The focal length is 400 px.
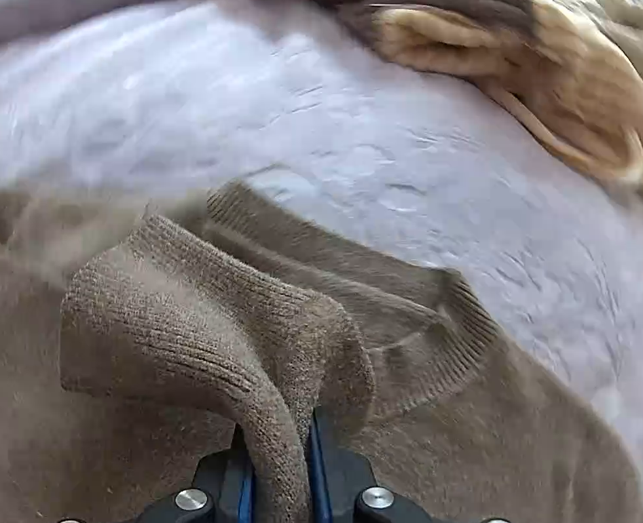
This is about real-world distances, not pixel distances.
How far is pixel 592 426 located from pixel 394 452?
0.113m

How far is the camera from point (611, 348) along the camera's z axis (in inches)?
7.41

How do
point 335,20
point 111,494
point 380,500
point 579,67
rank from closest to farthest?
point 380,500 → point 111,494 → point 579,67 → point 335,20

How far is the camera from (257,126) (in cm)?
22.9

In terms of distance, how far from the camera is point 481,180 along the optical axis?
8.96 inches

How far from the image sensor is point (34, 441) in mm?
111

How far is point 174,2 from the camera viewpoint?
34.7 centimetres

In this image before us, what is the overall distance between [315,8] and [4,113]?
30.9 centimetres

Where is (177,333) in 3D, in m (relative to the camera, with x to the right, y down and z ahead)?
(-0.034, 0.017, 0.090)

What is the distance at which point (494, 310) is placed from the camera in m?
0.182

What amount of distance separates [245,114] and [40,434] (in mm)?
206

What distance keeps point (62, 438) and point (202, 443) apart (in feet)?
0.180

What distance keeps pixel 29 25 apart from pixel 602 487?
590 mm

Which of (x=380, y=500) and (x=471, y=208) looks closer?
(x=380, y=500)

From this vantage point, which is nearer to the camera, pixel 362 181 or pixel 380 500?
pixel 380 500

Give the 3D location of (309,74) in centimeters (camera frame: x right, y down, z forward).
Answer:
(-0.6, -13.9, 27.4)

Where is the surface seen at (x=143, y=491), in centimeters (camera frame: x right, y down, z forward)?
(-6.1, 7.9, 11.2)

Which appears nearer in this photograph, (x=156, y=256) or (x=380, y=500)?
(x=380, y=500)

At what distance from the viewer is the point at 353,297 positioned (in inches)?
6.71

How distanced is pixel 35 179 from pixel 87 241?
0.232 ft

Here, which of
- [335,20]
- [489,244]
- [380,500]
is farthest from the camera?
[335,20]

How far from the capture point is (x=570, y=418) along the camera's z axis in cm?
15.7

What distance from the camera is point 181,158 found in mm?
208
